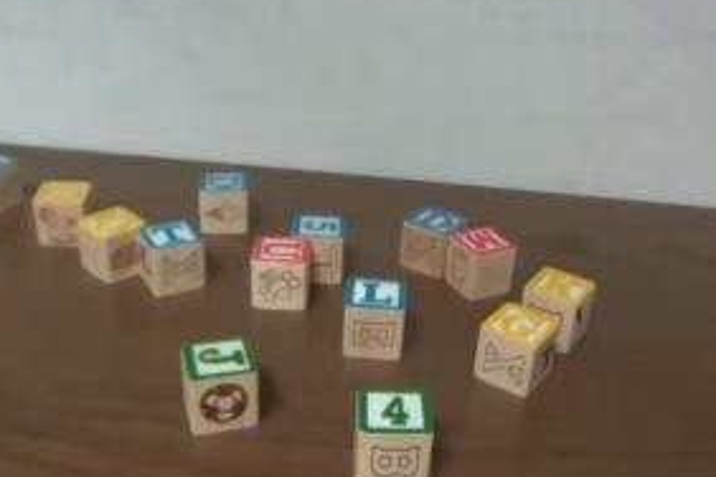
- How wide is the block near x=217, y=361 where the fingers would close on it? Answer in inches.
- 1.2 in
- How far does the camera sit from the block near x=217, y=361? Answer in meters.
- 0.360 m
